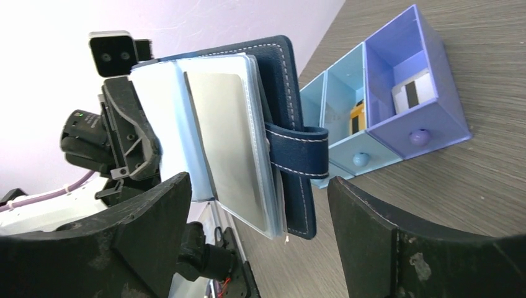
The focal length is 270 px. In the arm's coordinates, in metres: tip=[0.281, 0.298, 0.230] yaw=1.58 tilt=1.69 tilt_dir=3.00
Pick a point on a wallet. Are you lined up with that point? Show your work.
Wallet: pixel (256, 130)
Where the gripper would land if it went straight down: (259, 180)
Offset right in the picture ~ 0.030 m
Offset up in the picture ~ -0.007 m (measured in the arm's xy plane; from this camera angle, the point appears above the landing spot)
Picture right, in the arm's axes = (cos(yaw), sin(yaw)) = (cos(1.58), sin(1.58)) = (-0.009, 1.000)
Picture up, in the arm's axes = (-sin(yaw), cos(yaw)) = (-1.000, -0.009)
Move = offset right * picture right + offset up * picture up = 0.030 * (-0.009, 1.000) + (-0.007) * (-1.000, -0.009) = (0.007, 0.030) m
New position = tip + move = (0.281, 0.298) + (0.007, 0.030) = (0.288, 0.328) m
Length of the move = sqrt(0.007**2 + 0.030**2) = 0.031 m
Lined up (within 0.02 m)? 0.031 >= 0.02, so no
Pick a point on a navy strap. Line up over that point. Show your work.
Navy strap: pixel (298, 147)
Where the gripper would land if it went straight down: (259, 180)
Offset right in the picture ~ 0.040 m
Offset up in the picture ~ -0.017 m (measured in the arm's xy plane; from this camera angle, the point appears above the landing spot)
Picture right, in the arm's axes = (cos(yaw), sin(yaw)) = (cos(1.58), sin(1.58)) = (-0.009, 1.000)
Picture up, in the arm's axes = (-sin(yaw), cos(yaw)) = (-1.000, -0.009)
Move = offset right * picture right + offset up * picture up = 0.040 * (-0.009, 1.000) + (-0.017) * (-1.000, -0.009) = (0.017, 0.040) m
New position = tip + move = (0.281, 0.298) + (0.017, 0.040) = (0.298, 0.338) m
Length of the move = sqrt(0.017**2 + 0.040**2) = 0.043 m
Lined up to begin with (within 0.02 m)? 0.043 >= 0.02, so no
